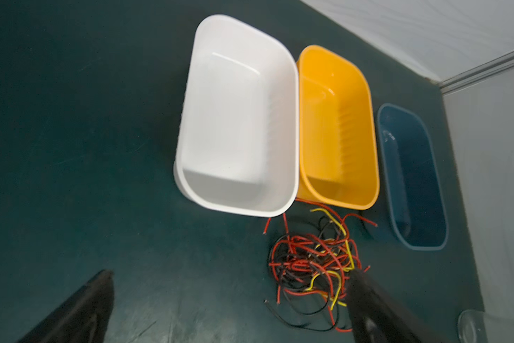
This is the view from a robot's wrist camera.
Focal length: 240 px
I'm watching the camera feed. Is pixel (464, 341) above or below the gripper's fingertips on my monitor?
Below
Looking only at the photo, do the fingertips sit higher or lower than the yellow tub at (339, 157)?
Lower
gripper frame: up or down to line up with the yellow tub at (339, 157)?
Down
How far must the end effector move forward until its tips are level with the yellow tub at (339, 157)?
Approx. 13 inches
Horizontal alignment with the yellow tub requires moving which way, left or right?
Right
